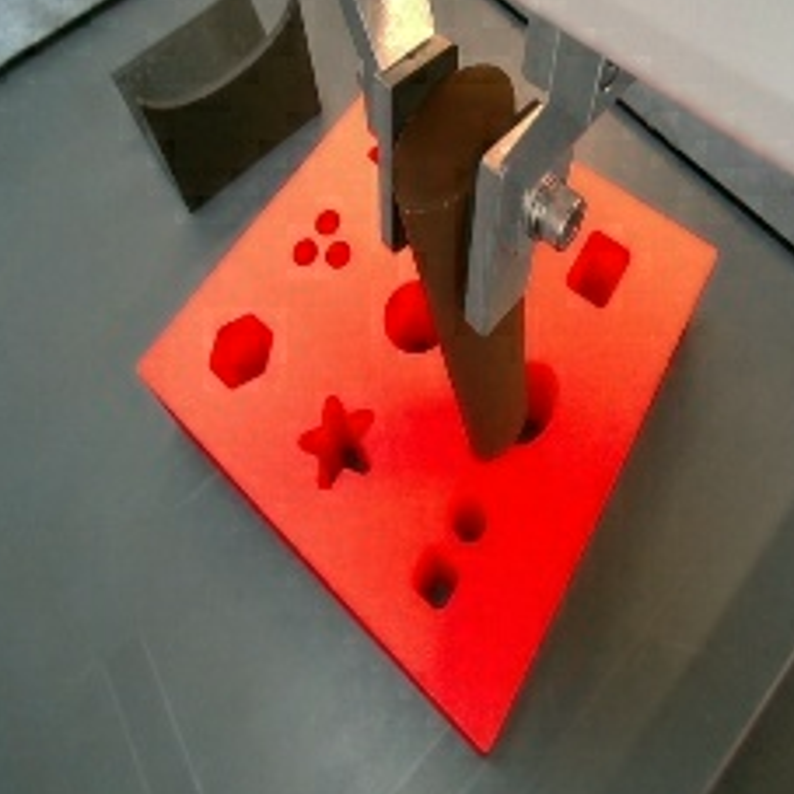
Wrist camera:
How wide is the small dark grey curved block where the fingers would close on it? I'd say 11.6 cm.
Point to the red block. (278, 442)
